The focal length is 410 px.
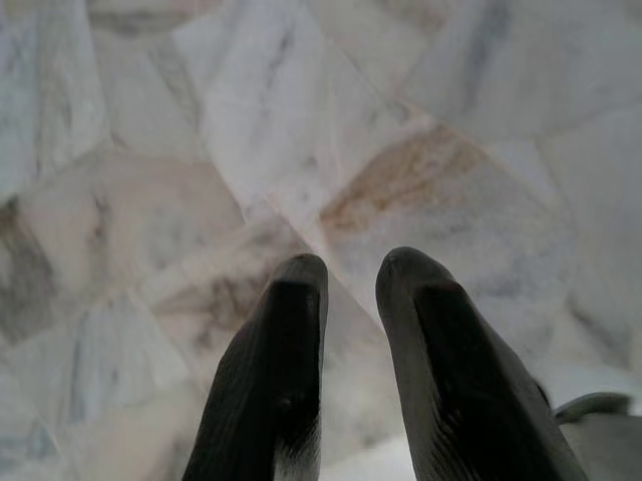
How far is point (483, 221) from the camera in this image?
2.186 ft

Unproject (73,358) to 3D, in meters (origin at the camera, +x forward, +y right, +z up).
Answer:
(0.873, -0.538, -0.248)

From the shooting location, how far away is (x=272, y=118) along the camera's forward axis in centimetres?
81.4

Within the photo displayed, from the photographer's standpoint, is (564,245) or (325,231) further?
(325,231)

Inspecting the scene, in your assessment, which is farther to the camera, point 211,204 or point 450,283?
point 211,204

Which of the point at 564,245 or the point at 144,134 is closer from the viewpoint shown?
the point at 564,245

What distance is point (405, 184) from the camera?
71.2cm

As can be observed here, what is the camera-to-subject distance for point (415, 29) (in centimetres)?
77.7

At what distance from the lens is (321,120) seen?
2.569 ft

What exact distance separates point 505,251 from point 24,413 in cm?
104.0

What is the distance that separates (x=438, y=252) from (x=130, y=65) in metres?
0.78

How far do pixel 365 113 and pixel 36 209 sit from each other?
0.77 m

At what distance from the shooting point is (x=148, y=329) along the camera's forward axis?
83.8 centimetres

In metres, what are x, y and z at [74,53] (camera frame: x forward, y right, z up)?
(0.945, -0.582, 0.442)

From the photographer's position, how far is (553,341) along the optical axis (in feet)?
2.03

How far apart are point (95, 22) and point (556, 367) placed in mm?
1170

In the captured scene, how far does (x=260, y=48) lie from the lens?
2.758 feet

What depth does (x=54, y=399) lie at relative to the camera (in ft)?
2.88

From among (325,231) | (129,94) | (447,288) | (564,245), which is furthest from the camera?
(129,94)

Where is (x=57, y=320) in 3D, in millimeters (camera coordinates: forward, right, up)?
(890, -584, -170)

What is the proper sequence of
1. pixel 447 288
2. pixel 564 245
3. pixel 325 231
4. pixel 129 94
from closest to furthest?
pixel 447 288, pixel 564 245, pixel 325 231, pixel 129 94

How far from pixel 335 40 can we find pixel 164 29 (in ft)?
1.28

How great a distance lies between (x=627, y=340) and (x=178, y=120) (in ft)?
2.94
